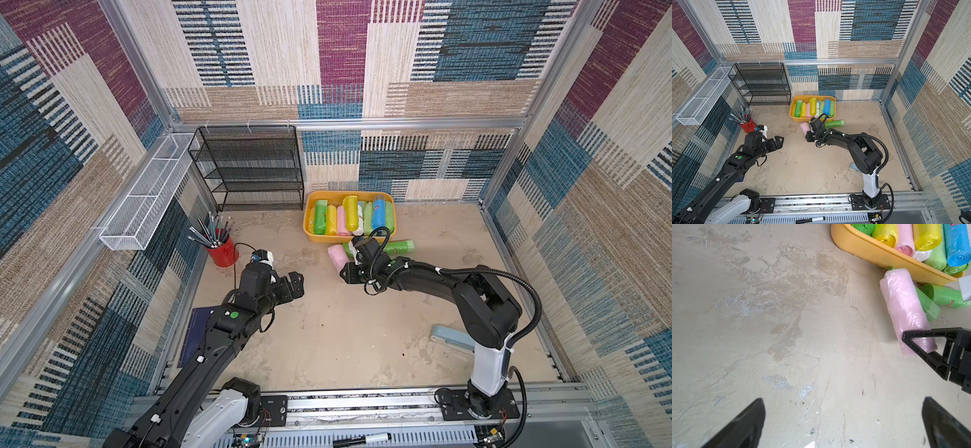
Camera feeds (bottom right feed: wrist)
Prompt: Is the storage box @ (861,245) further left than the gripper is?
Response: No.

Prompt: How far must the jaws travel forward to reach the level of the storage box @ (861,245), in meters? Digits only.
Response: 0.264

